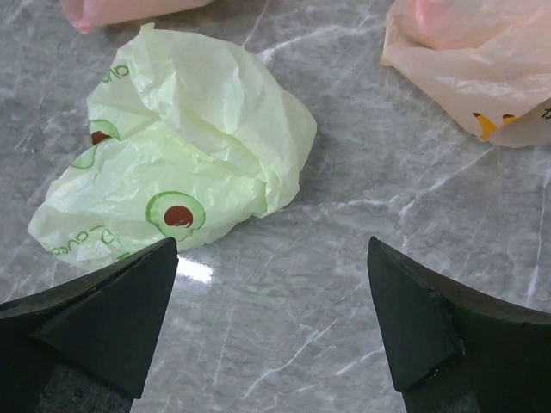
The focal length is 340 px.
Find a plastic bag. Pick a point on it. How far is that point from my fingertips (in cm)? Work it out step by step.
Where the fingertips would meet: pixel (269, 246), depth ≈ 14.9 cm
Plastic bag: pixel (203, 148), depth ≈ 23.7 cm
Ahead = object depth - fingertip depth = 23.7 - 14.9 = 8.8 cm
Right of the fingertips ≈ -5.0 cm
Down from the fingertips ≈ -5.8 cm
Distance = sqrt(ahead^2 + right^2 + down^2) = sqrt(8.8^2 + (-5.0)^2 + (-5.8)^2) = 11.7 cm
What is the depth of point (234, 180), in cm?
27.3
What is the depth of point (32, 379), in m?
0.067
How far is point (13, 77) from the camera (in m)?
0.382
